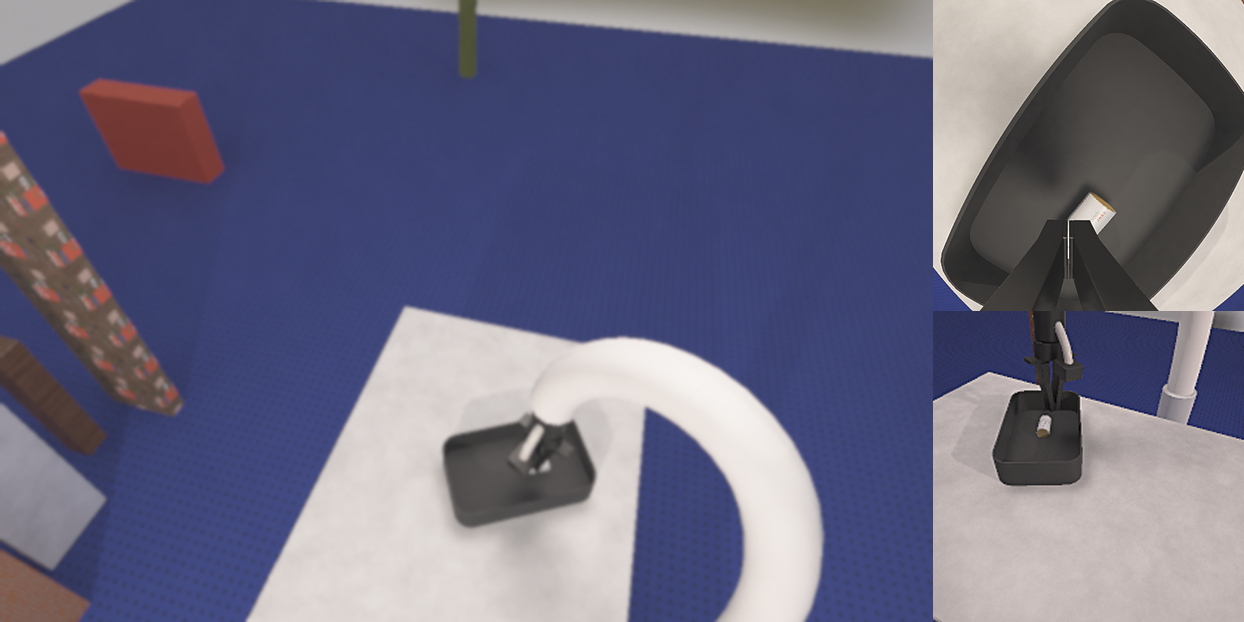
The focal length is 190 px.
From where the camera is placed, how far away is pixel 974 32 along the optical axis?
0.124m

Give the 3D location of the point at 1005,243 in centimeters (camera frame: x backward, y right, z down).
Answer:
(-14.6, -7.3, 7.9)

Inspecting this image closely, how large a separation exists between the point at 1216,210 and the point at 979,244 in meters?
0.205

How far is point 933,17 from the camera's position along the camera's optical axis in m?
0.111

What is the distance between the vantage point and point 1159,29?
115 mm

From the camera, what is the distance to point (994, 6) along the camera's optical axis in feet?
0.405

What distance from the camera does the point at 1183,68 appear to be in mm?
140

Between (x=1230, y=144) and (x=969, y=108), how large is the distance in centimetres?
23.1

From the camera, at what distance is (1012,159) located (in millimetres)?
140

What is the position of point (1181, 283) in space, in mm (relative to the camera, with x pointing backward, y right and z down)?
(-189, 124, 166)

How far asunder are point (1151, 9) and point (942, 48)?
0.181 meters

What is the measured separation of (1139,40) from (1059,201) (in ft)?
0.508

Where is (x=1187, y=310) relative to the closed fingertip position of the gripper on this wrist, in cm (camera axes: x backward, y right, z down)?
(-11.4, 17.1, 19.9)

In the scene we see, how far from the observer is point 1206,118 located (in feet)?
0.535

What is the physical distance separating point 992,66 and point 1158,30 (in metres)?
0.135

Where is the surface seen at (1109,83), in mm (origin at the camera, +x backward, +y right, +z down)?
(-145, 17, -57)

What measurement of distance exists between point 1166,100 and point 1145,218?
107 millimetres

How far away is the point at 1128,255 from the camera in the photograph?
165 mm

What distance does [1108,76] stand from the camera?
14.4cm
